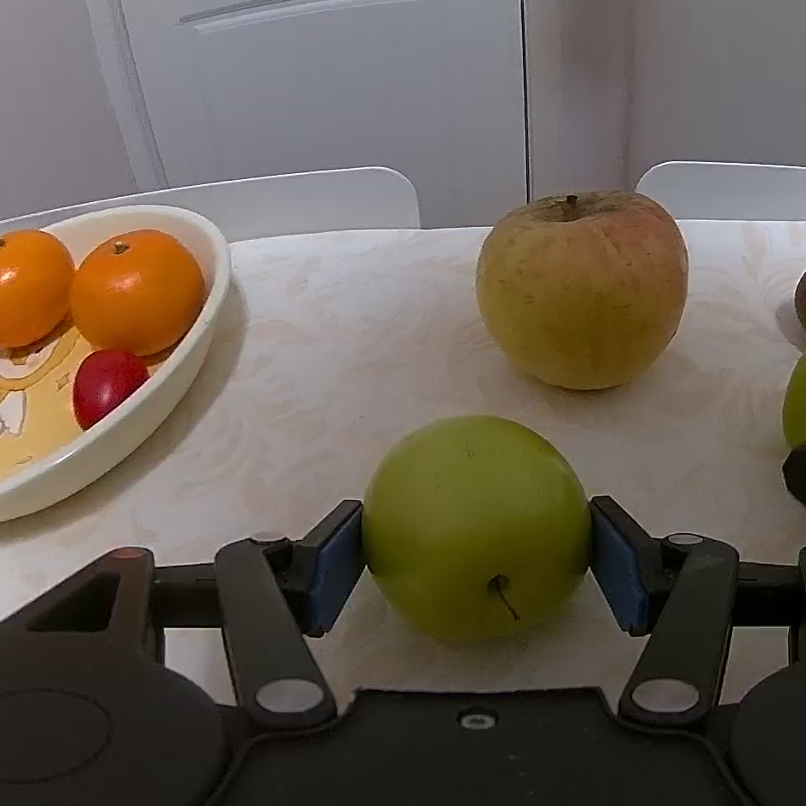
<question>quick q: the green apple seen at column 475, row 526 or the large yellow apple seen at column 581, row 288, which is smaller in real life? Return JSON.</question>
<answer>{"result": "green apple"}</answer>
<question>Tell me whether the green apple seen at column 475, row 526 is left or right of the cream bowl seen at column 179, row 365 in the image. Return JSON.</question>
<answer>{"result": "right"}</answer>
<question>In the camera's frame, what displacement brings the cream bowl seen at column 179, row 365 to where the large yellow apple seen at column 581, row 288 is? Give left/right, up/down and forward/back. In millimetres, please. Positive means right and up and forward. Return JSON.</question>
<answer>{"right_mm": 132, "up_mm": 23, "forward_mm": -11}</answer>
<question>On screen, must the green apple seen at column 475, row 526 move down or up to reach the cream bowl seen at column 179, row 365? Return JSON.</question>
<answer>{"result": "up"}</answer>
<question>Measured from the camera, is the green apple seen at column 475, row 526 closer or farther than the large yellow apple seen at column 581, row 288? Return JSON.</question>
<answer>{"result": "closer"}</answer>
